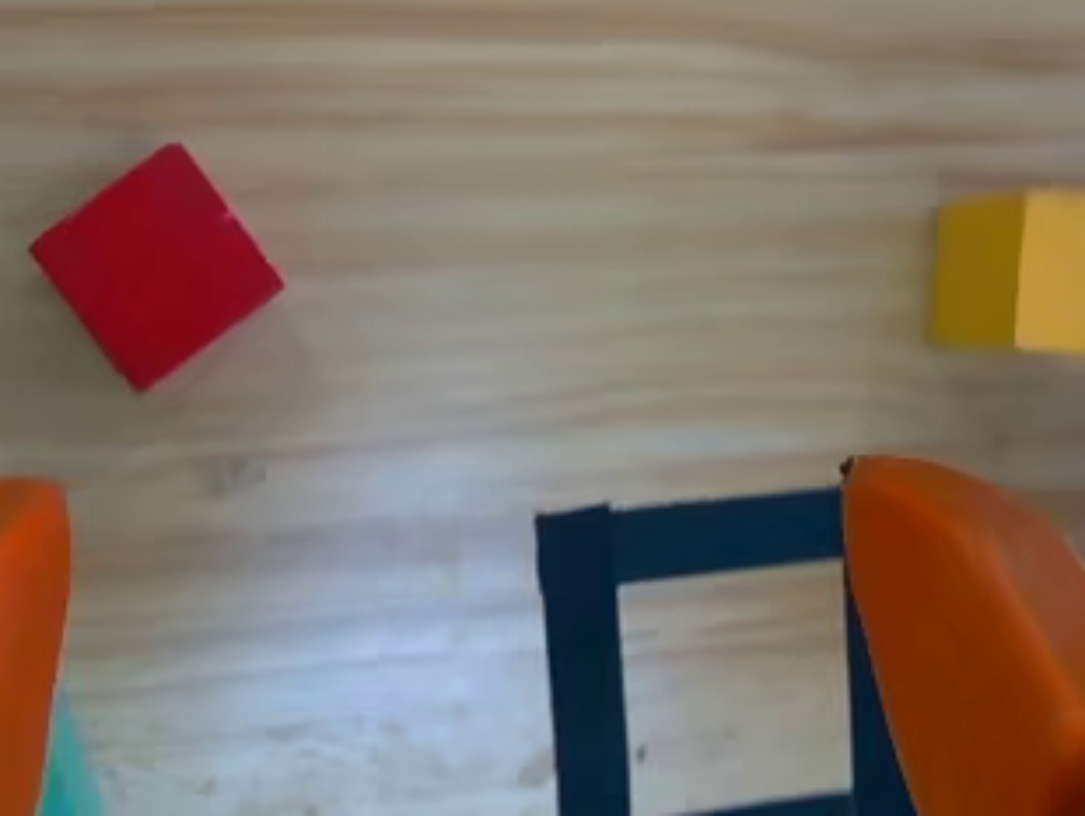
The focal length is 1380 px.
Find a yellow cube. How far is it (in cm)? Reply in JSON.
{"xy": [1055, 271], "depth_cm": 32.6}
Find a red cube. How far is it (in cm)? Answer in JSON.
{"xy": [162, 264], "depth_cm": 29.6}
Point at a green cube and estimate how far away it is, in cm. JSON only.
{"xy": [68, 800], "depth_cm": 30.3}
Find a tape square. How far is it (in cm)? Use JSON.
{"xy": [579, 677], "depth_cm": 35.6}
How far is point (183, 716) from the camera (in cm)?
34.2
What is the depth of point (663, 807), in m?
0.361
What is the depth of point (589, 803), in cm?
35.8
